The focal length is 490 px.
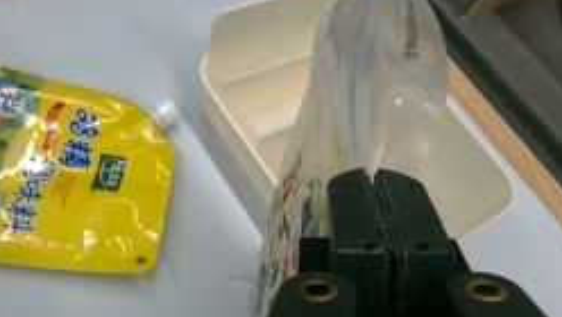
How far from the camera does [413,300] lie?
7.7cm

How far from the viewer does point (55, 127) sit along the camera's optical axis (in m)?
0.375

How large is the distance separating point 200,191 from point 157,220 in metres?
0.047

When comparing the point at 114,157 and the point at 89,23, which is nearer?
the point at 114,157

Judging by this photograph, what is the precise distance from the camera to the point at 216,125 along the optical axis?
401 mm

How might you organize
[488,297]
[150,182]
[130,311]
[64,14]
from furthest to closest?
[64,14], [150,182], [130,311], [488,297]

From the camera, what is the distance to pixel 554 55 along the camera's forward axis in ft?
5.171

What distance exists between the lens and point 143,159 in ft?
1.241

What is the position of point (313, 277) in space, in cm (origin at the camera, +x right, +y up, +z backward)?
(0.5, -1.8, -7.5)

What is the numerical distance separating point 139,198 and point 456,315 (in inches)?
12.52

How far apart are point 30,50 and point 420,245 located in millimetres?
418

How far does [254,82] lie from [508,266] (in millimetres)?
269

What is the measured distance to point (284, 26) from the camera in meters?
0.412

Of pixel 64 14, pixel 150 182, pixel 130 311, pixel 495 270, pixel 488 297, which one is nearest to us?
pixel 488 297

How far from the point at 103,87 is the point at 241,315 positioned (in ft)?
0.710

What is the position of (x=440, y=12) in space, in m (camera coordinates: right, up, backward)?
(0.514, 0.468, -1.554)

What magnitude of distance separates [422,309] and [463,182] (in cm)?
32.7

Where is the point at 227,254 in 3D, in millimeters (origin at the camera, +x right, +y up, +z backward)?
(-38, -71, -365)

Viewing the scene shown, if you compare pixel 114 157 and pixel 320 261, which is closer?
pixel 320 261

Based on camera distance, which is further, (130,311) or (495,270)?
(495,270)

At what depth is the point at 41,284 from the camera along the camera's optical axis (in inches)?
12.93

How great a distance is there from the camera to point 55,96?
380mm

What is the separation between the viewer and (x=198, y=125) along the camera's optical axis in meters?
0.417
